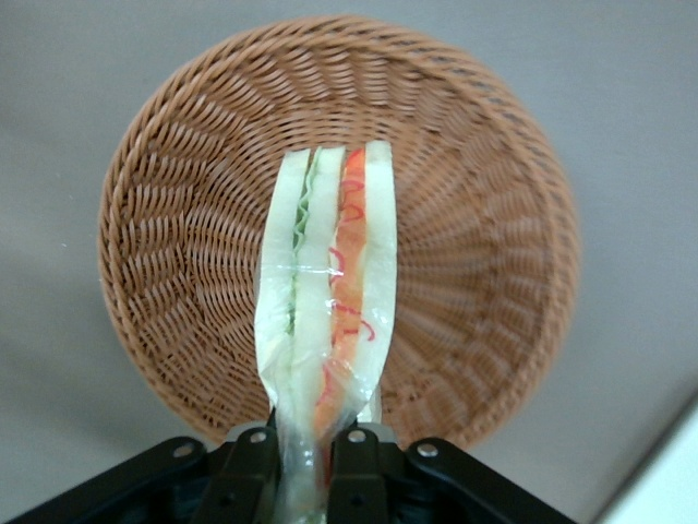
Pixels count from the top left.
Q: I need the depth offset of the spot at column 51, row 325 relative to the spot at column 209, row 195, please. Reply in plain English.
A: About 5.0 cm.
Q: How far off is the spot at column 513, row 321 from whoever took this picture? Reply in plain English.
A: Its depth is about 27.6 cm.
Q: Find the distance between the spot at column 58, row 212 and the camera. Reply in plain English.
A: It's 31.4 cm away.
Q: What distance separates the spot at column 47, row 149 from the camera? Reply in plain English.
A: The camera is 30.2 cm from the spot at column 47, row 149.
Q: Find the distance between the spot at column 584, row 156 and the camera. Reply in plain English.
A: The spot at column 584, row 156 sits about 28.0 cm away.
Q: Please tell me the depth of the spot at column 484, row 54 as seen from the camera. Reply in plain English.
A: About 26.7 cm.
Q: Between the spot at column 58, row 212 and the spot at column 584, row 156, how far is it? Reply in plain English.
A: It's about 37.7 cm.
